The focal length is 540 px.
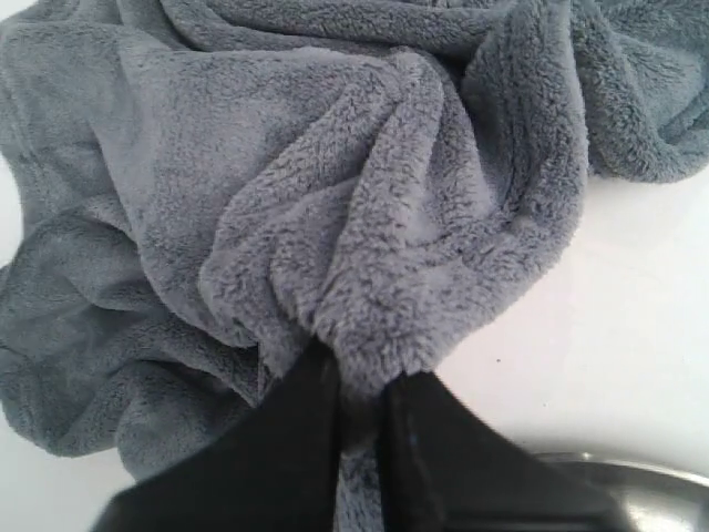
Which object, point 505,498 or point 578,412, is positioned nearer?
point 505,498

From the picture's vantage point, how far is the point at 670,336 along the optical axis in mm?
223

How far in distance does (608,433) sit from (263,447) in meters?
0.209

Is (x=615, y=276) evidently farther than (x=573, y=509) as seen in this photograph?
Yes

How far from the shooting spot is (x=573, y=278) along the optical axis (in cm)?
23.4

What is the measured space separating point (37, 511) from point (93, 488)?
1.89 inches

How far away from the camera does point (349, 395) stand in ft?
0.283

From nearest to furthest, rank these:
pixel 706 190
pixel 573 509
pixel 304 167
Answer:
pixel 573 509 < pixel 304 167 < pixel 706 190

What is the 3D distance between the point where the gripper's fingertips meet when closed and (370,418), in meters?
0.026

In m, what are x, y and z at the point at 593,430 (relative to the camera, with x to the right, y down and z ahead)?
(0.102, 0.079, 0.234)

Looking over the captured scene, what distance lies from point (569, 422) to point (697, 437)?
1.88 inches

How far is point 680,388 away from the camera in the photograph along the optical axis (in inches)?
8.79

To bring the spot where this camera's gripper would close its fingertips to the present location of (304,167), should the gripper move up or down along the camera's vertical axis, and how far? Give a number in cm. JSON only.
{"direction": "up", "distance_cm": 5.3}

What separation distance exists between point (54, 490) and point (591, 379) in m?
0.307

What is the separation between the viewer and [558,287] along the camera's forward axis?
0.236 m

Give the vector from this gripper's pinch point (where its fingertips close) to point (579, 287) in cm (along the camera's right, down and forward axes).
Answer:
(9.5, -1.5, 11.3)

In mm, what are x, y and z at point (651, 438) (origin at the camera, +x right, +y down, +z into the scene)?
(123, 80, 227)

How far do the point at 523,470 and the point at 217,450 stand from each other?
0.121 ft

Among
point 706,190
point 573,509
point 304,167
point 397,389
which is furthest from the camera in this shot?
point 706,190

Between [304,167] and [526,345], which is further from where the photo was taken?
[526,345]

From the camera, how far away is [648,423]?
8.95 inches

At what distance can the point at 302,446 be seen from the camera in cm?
7.0

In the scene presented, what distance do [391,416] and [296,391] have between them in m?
0.016

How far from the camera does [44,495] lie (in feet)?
1.083

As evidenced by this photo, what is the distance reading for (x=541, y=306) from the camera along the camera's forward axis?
239mm

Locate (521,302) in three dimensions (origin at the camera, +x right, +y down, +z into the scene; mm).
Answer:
(74, 26, 241)

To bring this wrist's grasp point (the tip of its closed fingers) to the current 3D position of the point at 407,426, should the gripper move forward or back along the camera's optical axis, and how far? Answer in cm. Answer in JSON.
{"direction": "back", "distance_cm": 4.3}
